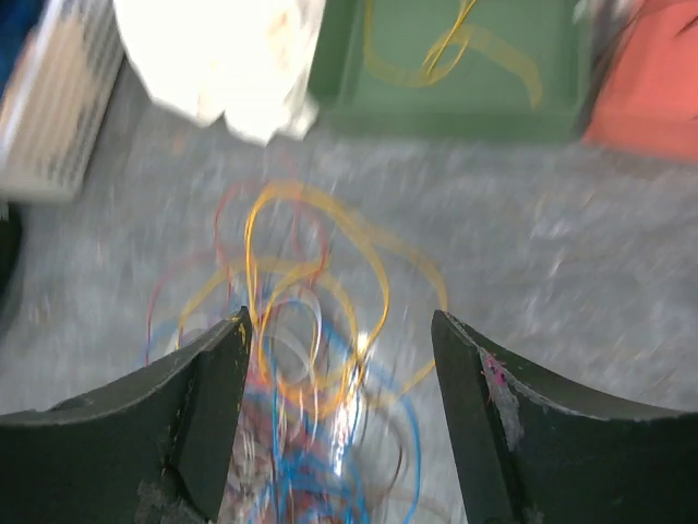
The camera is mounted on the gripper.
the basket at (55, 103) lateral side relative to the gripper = Left
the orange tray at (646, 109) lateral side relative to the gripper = Right
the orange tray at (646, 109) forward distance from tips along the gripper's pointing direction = 15 cm
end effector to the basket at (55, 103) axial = 31 cm
